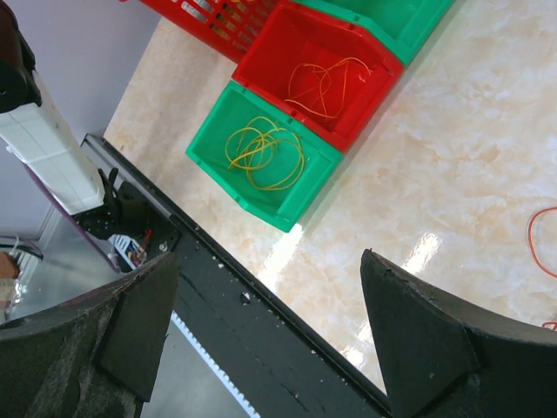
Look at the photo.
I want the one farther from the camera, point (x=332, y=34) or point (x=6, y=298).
The more distant is point (x=6, y=298).
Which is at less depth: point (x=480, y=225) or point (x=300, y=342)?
Going with point (x=480, y=225).
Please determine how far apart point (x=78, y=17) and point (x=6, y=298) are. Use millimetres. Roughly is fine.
I'd say 652 millimetres.
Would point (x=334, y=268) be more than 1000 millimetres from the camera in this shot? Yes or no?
No.
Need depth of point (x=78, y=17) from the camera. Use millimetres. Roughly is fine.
Looks like 644 millimetres.
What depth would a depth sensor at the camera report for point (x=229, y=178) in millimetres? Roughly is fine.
Roughly 458 millimetres.
